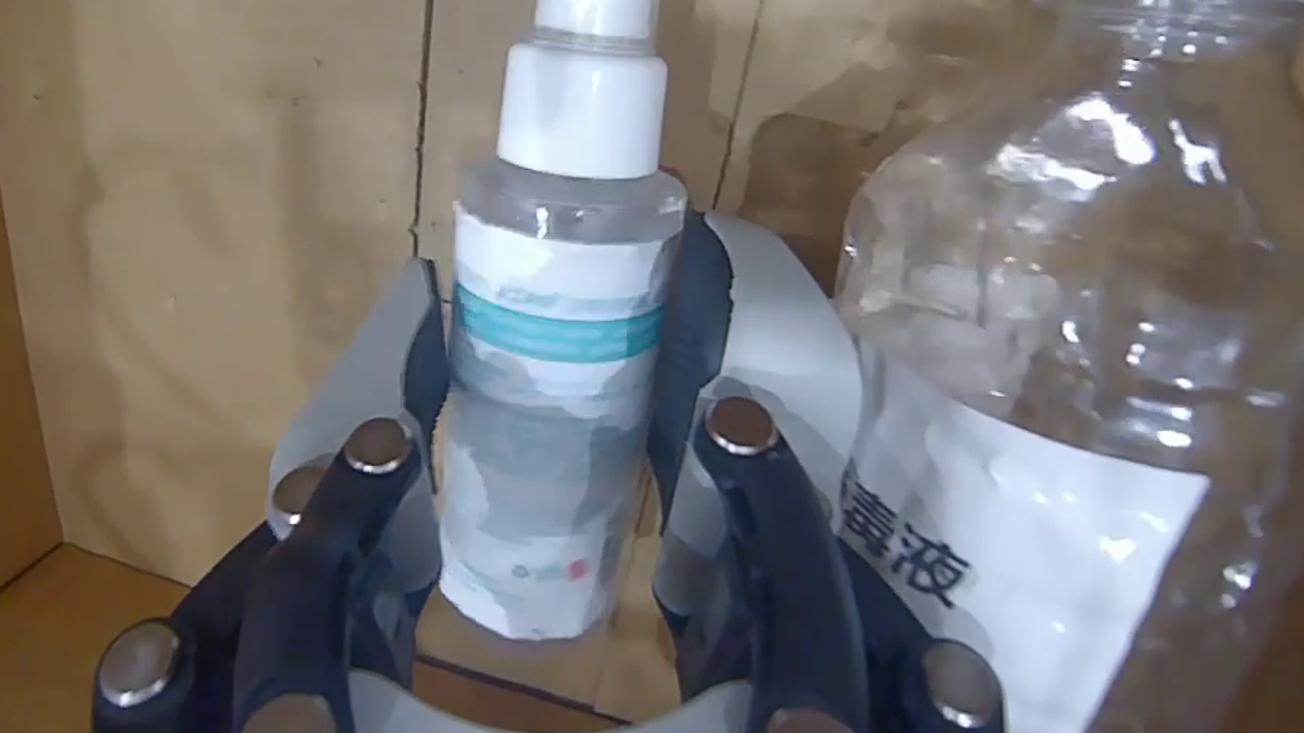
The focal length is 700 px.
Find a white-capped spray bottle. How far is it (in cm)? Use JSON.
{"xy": [569, 225], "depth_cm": 9.6}
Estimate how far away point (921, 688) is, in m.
0.065
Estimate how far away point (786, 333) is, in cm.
9.6
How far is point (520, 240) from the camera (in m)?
0.097
